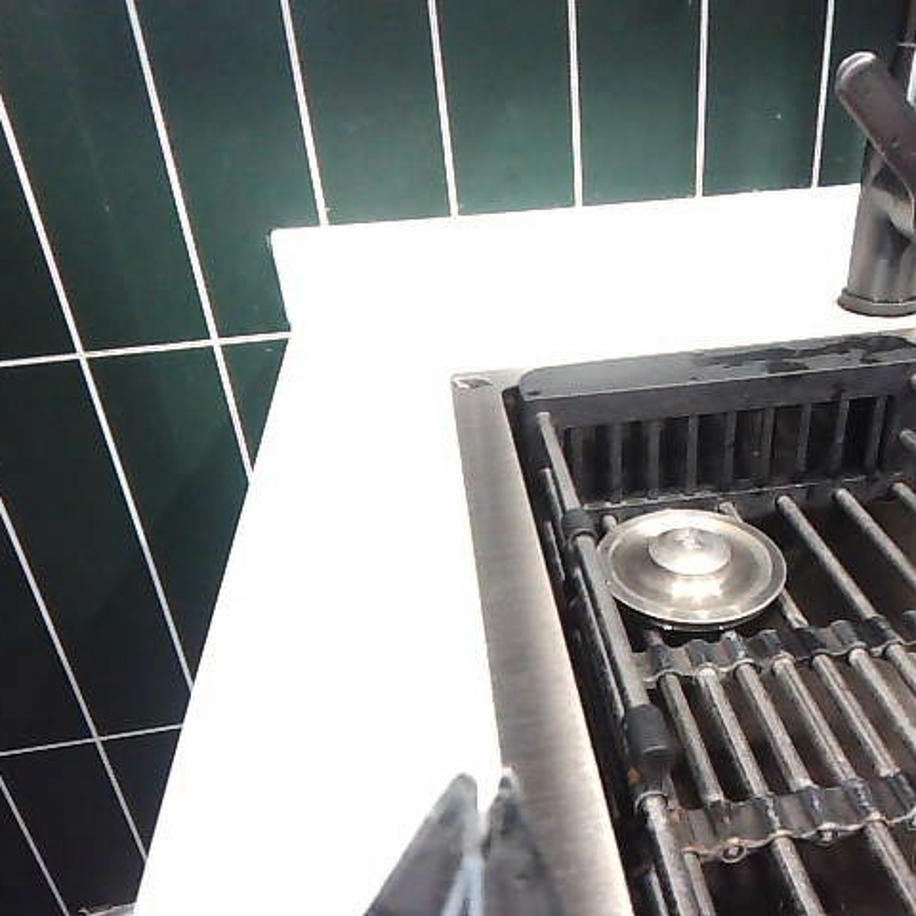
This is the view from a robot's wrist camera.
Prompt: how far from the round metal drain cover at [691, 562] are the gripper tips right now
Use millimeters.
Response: 300 mm.

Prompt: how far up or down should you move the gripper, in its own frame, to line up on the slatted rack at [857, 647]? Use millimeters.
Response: Move the gripper 163 mm down.

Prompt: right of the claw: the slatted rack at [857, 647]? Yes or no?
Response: yes

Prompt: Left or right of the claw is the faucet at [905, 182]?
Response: The answer is right.

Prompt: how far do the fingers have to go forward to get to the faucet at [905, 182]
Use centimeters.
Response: 37.2 cm in the pointing direction.

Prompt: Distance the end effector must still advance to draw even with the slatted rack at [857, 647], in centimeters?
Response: That'd be 21.4 cm.

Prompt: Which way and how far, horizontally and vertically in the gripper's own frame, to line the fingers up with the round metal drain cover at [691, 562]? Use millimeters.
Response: It's 62 mm right and 148 mm down.

